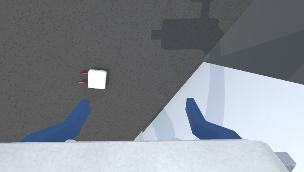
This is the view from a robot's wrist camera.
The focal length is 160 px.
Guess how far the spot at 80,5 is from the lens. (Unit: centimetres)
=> Close to 29.7 centimetres.
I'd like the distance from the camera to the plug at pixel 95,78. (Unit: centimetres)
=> Maybe 31.6 centimetres.
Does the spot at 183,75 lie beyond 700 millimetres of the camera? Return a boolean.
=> False
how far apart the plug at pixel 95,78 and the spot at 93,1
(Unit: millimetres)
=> The distance is about 146 millimetres.
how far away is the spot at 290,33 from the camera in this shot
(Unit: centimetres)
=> I'd estimate 120.8 centimetres.
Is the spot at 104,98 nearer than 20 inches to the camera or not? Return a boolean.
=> True
